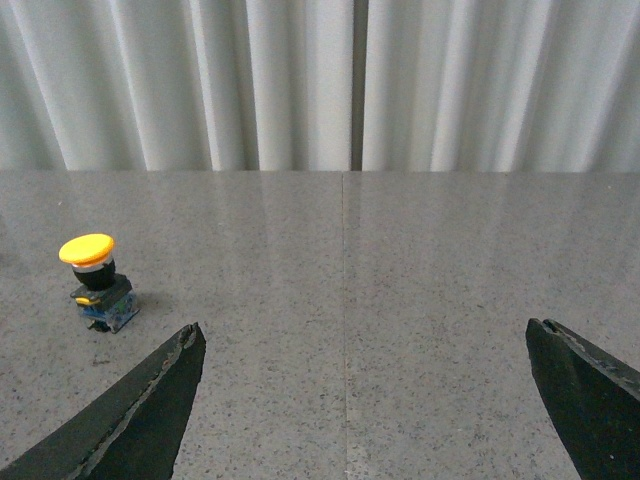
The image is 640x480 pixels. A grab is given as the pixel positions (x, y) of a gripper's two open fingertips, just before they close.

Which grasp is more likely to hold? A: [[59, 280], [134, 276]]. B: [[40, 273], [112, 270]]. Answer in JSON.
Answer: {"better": "A", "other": "finger_hits_object"}

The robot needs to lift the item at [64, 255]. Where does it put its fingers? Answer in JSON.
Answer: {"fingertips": [[63, 277], [130, 278]]}

